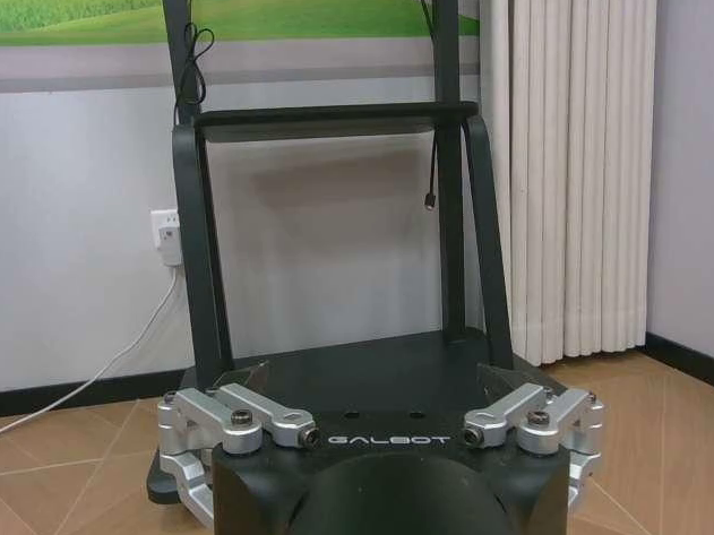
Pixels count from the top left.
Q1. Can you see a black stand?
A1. yes

